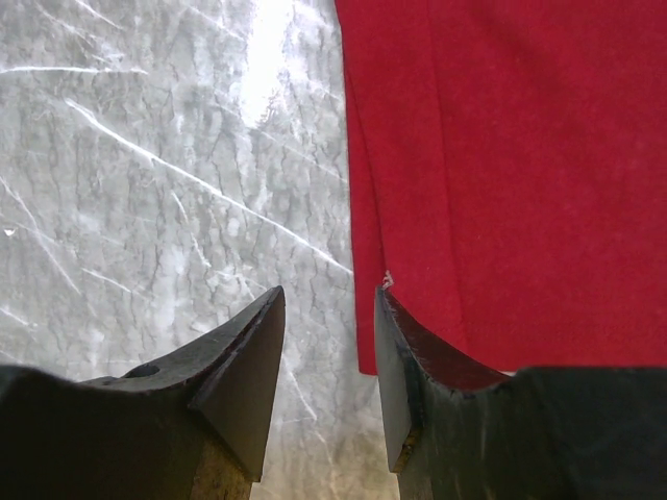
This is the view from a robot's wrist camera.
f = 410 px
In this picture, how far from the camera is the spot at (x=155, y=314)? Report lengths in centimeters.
Looks like 23.5 centimeters.
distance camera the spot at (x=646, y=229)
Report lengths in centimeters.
That's 20.7 centimeters.
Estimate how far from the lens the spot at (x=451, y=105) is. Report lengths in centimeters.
Somewhere near 20.7 centimeters.
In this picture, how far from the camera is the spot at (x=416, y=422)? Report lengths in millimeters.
Somewhere near 65 millimeters.
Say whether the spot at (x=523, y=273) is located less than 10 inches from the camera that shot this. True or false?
true
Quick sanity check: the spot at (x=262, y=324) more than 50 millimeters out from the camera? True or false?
true
